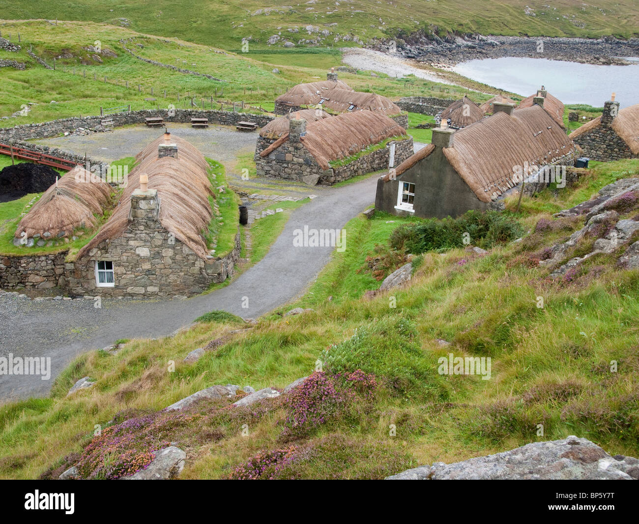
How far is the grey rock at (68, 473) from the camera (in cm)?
851.6
